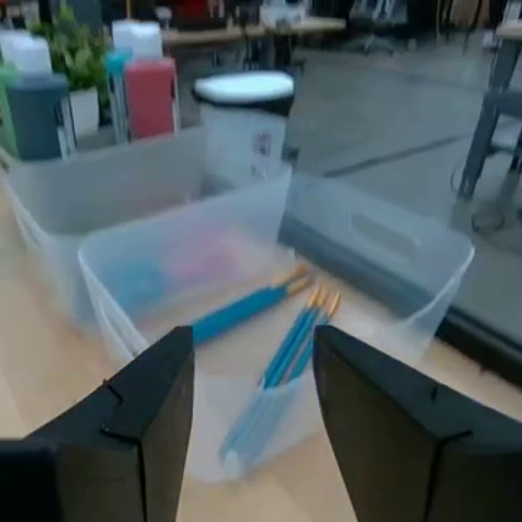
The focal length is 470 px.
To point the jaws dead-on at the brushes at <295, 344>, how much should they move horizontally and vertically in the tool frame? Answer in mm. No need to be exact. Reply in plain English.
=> 47 millimeters to the right and 103 millimeters down.
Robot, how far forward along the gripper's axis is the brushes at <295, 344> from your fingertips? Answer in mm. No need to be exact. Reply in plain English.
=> 175 millimeters more.
